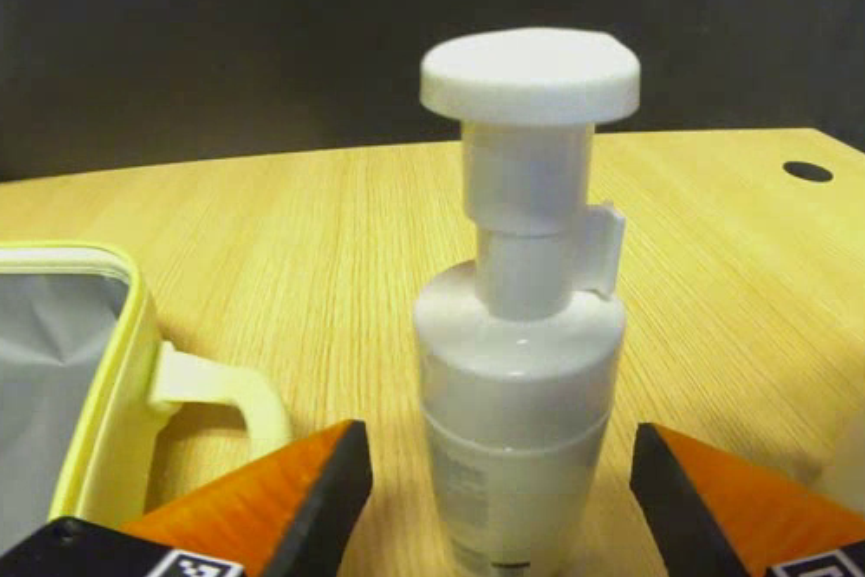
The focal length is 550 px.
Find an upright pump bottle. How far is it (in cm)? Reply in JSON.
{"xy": [520, 342], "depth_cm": 10.1}
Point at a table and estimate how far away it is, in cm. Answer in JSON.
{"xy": [746, 272], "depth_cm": 32.3}
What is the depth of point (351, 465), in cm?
12.5
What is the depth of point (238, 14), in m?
0.419
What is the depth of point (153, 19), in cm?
40.0
